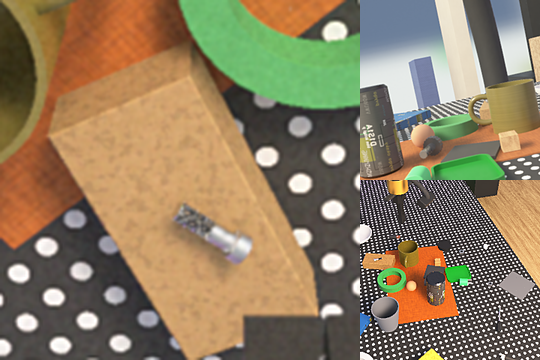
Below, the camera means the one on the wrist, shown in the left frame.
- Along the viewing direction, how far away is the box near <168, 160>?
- Approximately 41.0 centimetres
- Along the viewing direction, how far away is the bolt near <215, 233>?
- Approximately 41.5 centimetres
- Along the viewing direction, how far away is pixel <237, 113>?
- Approximately 43.8 centimetres
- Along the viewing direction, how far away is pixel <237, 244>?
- Approximately 41.6 centimetres
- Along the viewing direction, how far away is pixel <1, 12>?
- Approximately 41.1 centimetres
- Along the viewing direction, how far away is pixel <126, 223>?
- Approximately 42.6 centimetres
